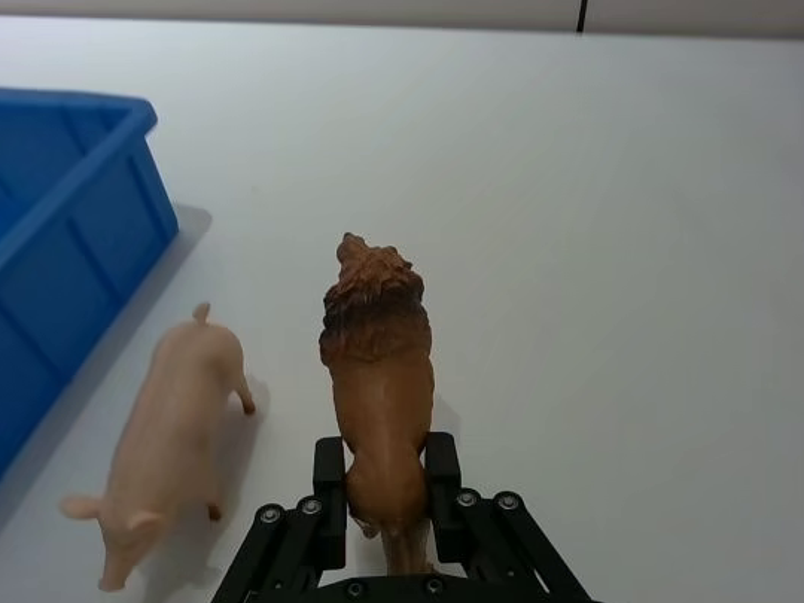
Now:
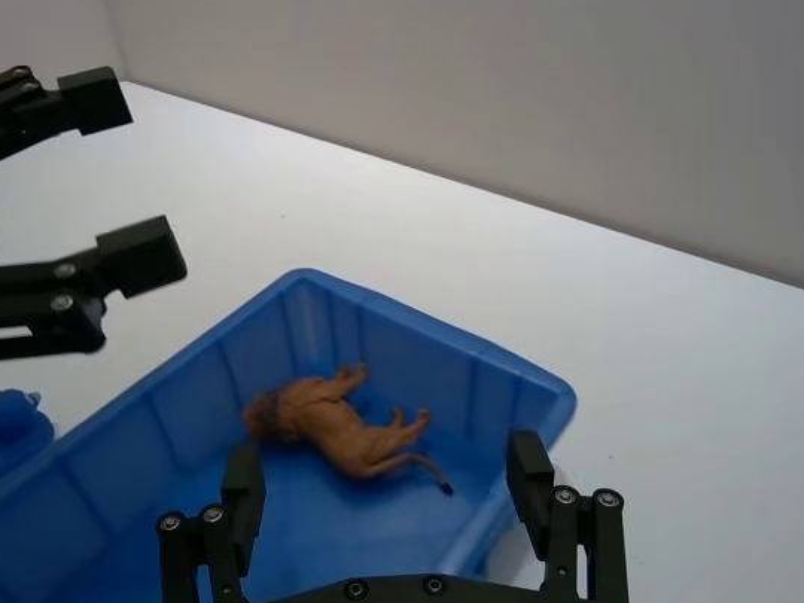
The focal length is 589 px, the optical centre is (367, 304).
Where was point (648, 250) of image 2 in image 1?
[297, 29]
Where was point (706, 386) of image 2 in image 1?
[342, 114]
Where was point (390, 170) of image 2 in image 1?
[44, 23]
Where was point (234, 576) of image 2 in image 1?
on the gripper
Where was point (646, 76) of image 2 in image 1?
out of view
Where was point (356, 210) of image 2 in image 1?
[8, 66]
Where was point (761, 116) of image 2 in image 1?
out of view
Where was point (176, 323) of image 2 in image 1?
out of view
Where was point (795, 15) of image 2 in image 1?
out of view
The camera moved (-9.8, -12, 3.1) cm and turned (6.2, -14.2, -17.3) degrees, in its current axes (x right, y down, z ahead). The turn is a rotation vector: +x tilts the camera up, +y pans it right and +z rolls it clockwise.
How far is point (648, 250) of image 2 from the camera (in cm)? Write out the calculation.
In image 1: (297, 29)
Lens distortion: small
Corrected for the turn = (297, 29) rotated by (-6.2, 14.2, 17.3) degrees = (515, 112)
Disparity in y = 112 - 250 = -138 px
Pixels from centre = 112 - 304 = -192 px
Depth = (focal length × move down - pixels from centre × move ahead) / disparity = (589 × (-12) - (-192) × 3.1) / (-138) = (-7068 - (-595.2)) / (-138) = -6472.8 / (-138) = 46.9 cm
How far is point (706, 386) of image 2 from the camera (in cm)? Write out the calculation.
In image 1: (342, 114)
Lens distortion: small
Corrected for the turn = (342, 114) rotated by (-6.2, 14.2, 17.3) degrees = (535, 200)
Disparity in y = 200 - 386 = -186 px
Pixels from centre = 200 - 304 = -104 px
Depth = (focal length × move down - pixels from centre × move ahead) / disparity = (589 × (-12) - (-104) × 3.1) / (-186) = (-7068 - (-322.4)) / (-186) = -6745.6 / (-186) = 36.3 cm
